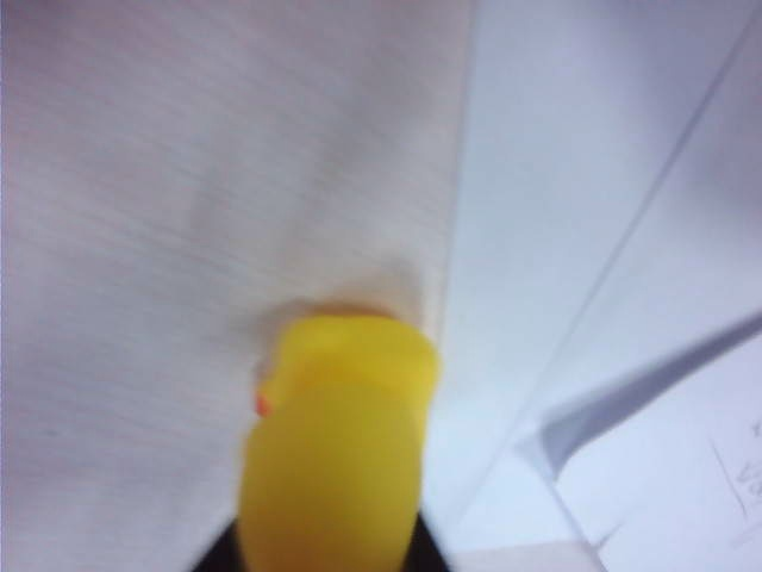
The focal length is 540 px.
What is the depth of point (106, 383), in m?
0.114
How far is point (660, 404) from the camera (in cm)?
14.0
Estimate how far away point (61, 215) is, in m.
0.096
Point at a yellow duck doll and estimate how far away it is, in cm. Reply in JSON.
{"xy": [331, 465], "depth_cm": 7.9}
